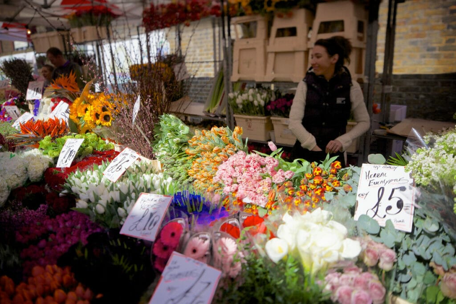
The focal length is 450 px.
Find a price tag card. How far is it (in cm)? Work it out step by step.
Location: (385, 195)
Edge pixels: (364, 163), (410, 231)
Size in the image = √((410 - 364)² + (231 - 163)²) = 82 px
Real size ≈ 28.3 cm
Distance from the camera = focal length · real size / size in the image = 450 · 28.3 / 82 = 155.3 cm
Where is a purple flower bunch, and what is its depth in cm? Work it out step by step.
Location: (55, 238)
Edge pixels: (22, 258), (89, 218)
Size in the image = √((89 - 22)² + (258 - 218)²) = 78 px
Real size ≈ 27.2 cm
Distance from the camera = focal length · real size / size in the image = 450 · 27.2 / 78 = 156.9 cm
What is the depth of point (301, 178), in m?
1.776
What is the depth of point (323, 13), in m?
3.137
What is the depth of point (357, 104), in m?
2.727
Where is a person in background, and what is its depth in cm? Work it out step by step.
Location: (327, 104)
Edge pixels: (320, 161), (335, 36)
Size in the image = √((335 - 320)² + (161 - 36)²) = 126 px
Real size ≈ 74.9 cm
Distance from the camera = focal length · real size / size in the image = 450 · 74.9 / 126 = 267.5 cm
